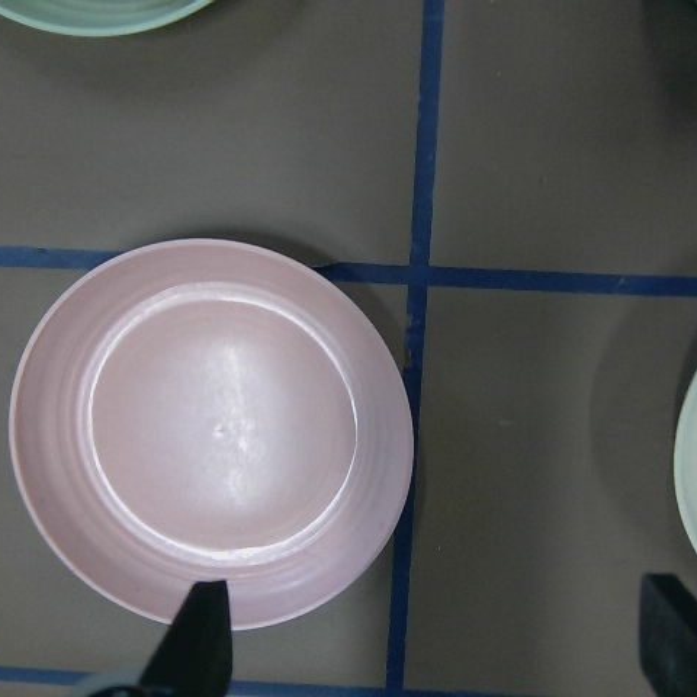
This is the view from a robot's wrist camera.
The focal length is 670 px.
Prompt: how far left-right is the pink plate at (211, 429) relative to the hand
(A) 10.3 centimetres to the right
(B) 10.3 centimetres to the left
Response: (B)

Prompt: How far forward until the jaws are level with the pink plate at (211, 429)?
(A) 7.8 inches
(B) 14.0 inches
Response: (A)

